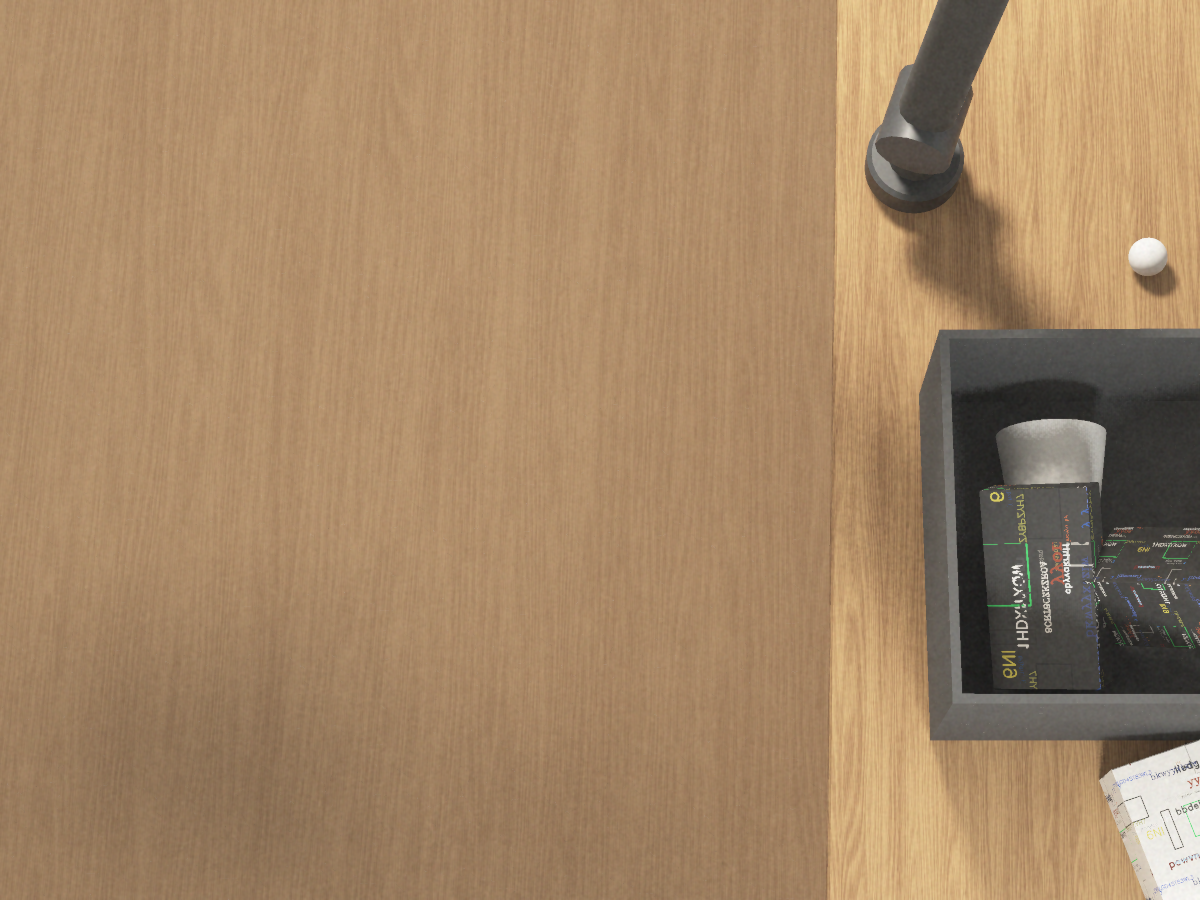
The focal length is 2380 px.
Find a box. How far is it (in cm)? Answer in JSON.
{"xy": [1044, 586], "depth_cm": 190.0}
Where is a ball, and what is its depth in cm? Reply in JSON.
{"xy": [1148, 256], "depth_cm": 204.8}
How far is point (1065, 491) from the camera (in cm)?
188.4
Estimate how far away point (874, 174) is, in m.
2.08
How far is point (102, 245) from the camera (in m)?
2.99
